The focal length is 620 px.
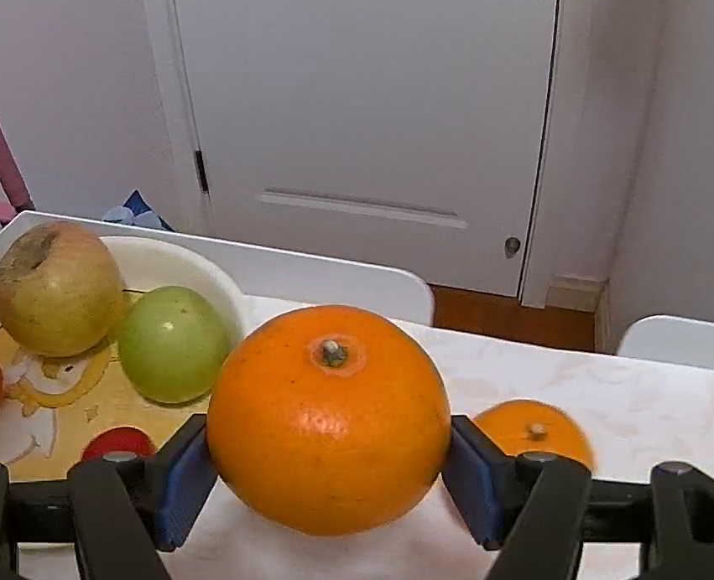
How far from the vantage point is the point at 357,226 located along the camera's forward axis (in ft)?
4.758

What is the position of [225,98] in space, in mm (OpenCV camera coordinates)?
(-286, -421, 1307)

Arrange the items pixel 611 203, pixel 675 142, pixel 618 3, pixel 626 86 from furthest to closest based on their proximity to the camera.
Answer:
pixel 611 203 → pixel 626 86 → pixel 618 3 → pixel 675 142

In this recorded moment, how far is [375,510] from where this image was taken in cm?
11.6

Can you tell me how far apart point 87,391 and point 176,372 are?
67 mm

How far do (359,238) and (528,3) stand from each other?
0.681 m

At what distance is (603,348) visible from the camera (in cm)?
127.7

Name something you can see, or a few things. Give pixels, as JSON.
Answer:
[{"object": "red tomato", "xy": [120, 441]}]

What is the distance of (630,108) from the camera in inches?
42.38

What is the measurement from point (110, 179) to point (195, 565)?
112.0 centimetres

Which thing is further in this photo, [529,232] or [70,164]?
[529,232]

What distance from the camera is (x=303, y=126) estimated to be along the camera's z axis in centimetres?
130.5

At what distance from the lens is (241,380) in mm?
122

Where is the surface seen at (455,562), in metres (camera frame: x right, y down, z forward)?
(0.042, 0.115, 0.244)

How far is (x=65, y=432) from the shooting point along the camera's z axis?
28.7 centimetres

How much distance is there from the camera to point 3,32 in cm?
83.1

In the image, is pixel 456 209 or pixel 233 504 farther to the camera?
pixel 456 209

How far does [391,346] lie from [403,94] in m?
1.145
